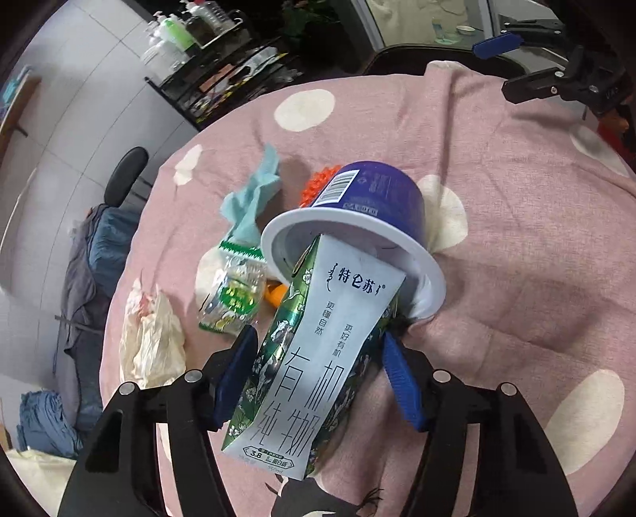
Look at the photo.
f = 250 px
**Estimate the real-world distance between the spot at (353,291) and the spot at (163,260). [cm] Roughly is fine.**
The spot at (163,260) lies at a distance from the spot at (353,291) of about 24 cm.

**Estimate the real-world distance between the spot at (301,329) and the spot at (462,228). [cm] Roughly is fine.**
The spot at (462,228) lies at a distance from the spot at (301,329) of about 11 cm.

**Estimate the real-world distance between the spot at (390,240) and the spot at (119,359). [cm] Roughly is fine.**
The spot at (119,359) lies at a distance from the spot at (390,240) of about 40 cm.

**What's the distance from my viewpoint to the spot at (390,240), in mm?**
Looking through the camera, the spot at (390,240) is about 85 mm away.

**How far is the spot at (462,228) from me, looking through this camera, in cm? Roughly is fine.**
The spot at (462,228) lies at roughly 13 cm from the camera.

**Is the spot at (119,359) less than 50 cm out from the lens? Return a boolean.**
True

